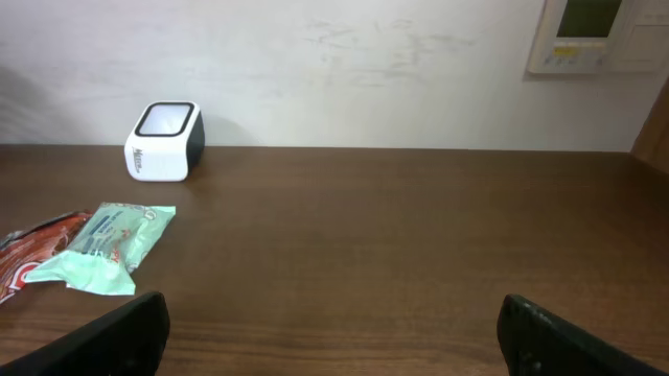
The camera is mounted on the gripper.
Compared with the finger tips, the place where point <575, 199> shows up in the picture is higher.
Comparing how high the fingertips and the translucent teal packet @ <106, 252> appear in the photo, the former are lower.
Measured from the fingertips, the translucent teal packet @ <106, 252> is 0.299m away.
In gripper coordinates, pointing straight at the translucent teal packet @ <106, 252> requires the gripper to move down.
